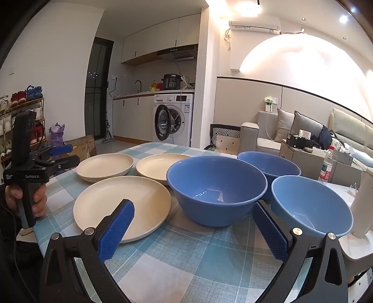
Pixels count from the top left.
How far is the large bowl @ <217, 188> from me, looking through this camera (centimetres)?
29.7 cm
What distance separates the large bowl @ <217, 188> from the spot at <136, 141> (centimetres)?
243.9 cm
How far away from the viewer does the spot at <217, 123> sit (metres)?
2.253 m
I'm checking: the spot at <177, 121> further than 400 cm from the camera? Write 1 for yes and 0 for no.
0
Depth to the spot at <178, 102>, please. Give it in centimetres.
178.1 cm
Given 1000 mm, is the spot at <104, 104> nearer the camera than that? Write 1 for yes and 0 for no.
0
